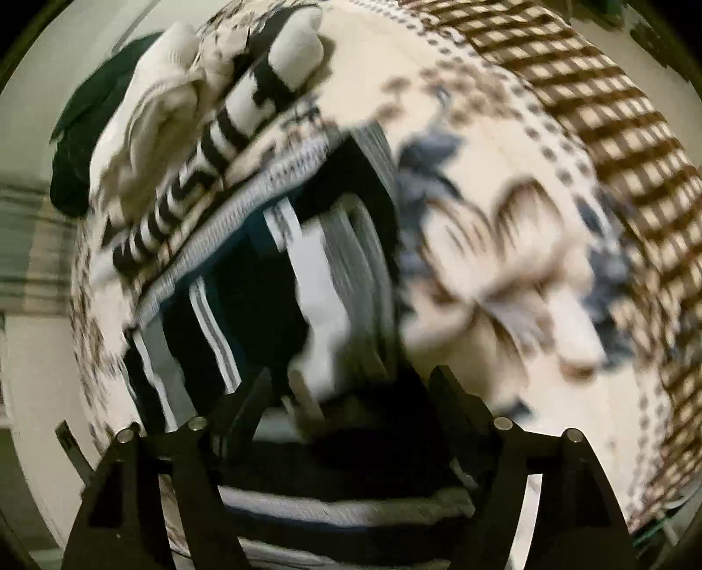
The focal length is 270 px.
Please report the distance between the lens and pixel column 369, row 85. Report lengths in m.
Its depth is about 0.220 m.

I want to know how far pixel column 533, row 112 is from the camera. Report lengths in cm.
15.3 cm.

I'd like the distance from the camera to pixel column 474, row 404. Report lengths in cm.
The depth is 8.1 cm.

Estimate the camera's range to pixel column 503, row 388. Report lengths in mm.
It's 177 mm away.

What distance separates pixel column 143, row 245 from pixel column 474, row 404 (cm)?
Roughly 47.1 cm.

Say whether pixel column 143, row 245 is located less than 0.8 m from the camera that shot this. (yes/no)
yes

